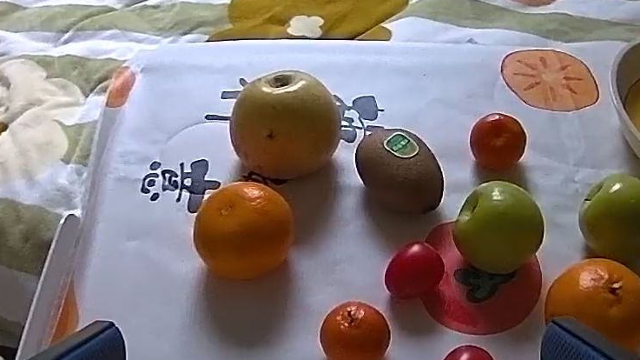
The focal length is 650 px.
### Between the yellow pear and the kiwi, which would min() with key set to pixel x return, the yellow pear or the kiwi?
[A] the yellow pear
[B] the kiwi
A

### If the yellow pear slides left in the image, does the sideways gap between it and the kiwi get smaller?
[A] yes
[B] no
B

